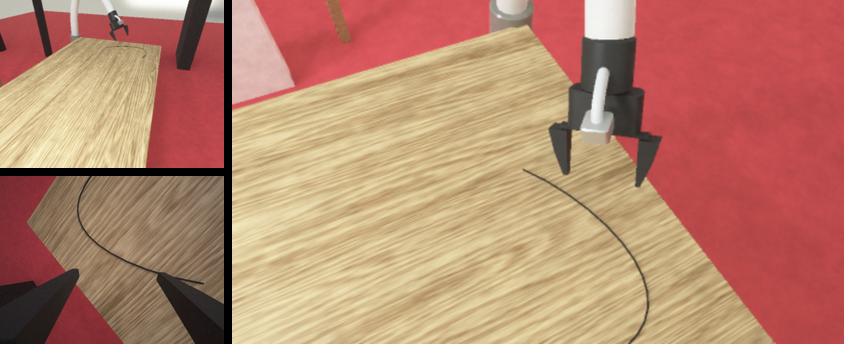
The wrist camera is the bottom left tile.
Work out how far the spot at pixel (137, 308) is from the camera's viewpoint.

15.7 centimeters

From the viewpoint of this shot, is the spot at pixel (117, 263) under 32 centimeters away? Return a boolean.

true

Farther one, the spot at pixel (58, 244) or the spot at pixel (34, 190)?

the spot at pixel (34, 190)

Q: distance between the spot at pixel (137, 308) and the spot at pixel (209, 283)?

11.8 centimeters

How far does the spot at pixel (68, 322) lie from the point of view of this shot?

90.4 centimeters

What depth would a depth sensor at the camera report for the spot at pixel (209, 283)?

13.1 centimeters

